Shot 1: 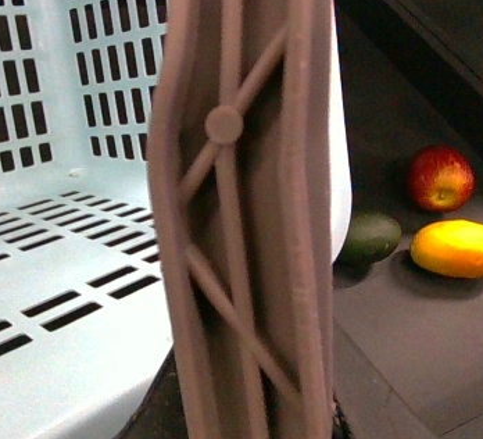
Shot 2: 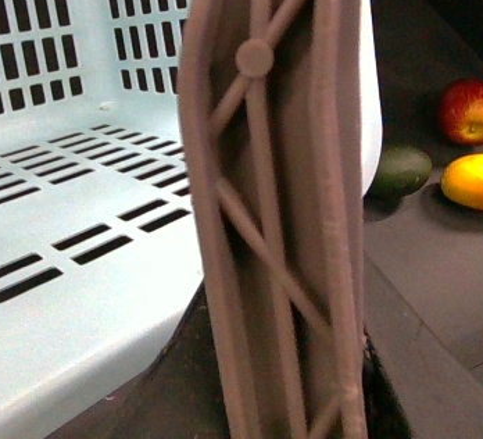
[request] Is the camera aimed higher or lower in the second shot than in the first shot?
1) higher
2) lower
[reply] 2) lower
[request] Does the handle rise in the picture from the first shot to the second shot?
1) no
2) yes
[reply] 2) yes
